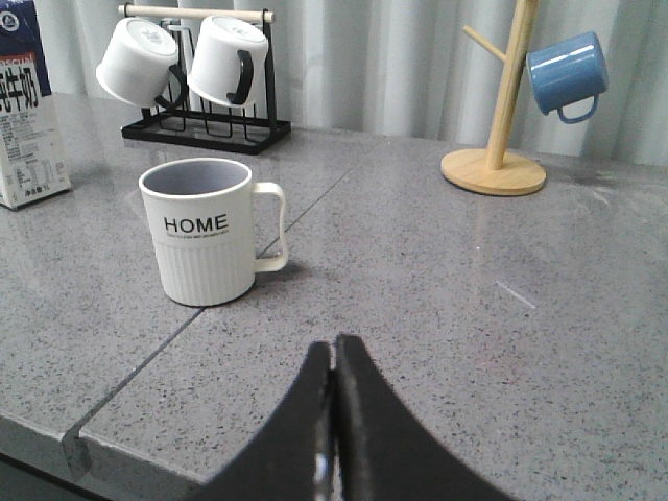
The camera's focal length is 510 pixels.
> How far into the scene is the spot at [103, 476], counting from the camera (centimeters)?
Approximately 30 cm.
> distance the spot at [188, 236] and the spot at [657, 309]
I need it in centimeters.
Approximately 37 cm.
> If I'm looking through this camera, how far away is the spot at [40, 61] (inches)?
Approximately 21 in.
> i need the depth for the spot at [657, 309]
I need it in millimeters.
Approximately 409 mm.
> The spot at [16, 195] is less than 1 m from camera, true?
Yep.
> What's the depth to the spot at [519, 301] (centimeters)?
Approximately 42 cm.
